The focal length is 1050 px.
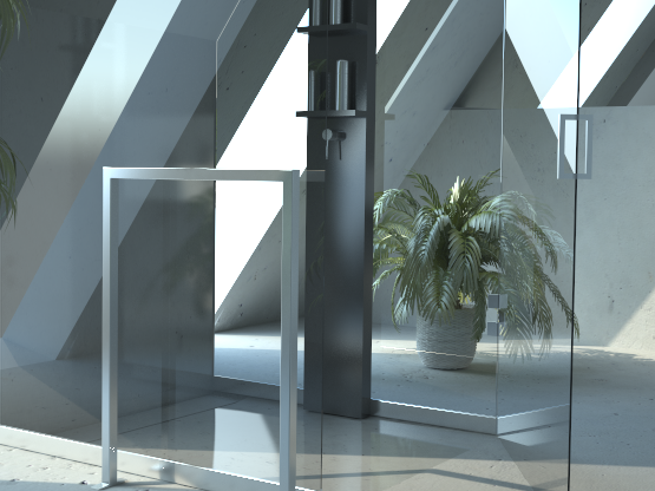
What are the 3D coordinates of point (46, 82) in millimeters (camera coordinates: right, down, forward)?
(-827, -483, 3130)

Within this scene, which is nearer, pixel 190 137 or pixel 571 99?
pixel 571 99

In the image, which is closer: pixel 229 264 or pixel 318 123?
pixel 318 123

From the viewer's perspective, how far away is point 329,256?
3.73 meters

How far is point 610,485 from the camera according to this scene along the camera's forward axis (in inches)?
114

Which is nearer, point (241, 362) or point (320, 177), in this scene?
point (320, 177)

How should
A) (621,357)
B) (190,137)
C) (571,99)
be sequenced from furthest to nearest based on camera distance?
(621,357) → (190,137) → (571,99)

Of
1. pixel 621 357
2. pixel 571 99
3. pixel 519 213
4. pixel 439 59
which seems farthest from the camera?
pixel 621 357

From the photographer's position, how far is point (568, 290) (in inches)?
96.7

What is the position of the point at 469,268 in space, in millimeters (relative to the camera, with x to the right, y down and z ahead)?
(474, 77, 3483)

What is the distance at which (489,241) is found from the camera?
3.44 metres

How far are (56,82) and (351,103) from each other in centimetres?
103

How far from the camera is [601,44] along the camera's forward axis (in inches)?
211

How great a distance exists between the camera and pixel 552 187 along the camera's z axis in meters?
2.63

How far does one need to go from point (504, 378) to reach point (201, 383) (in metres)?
1.02

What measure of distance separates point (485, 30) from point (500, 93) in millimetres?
219

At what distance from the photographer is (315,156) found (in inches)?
102

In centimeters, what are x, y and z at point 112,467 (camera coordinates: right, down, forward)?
(-58, 60, 288)

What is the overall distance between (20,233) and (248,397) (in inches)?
38.1

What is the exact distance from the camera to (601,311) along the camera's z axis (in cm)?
532

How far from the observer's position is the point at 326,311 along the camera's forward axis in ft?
12.3

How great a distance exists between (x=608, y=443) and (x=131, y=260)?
1620 mm

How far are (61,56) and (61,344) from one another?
2.77 feet
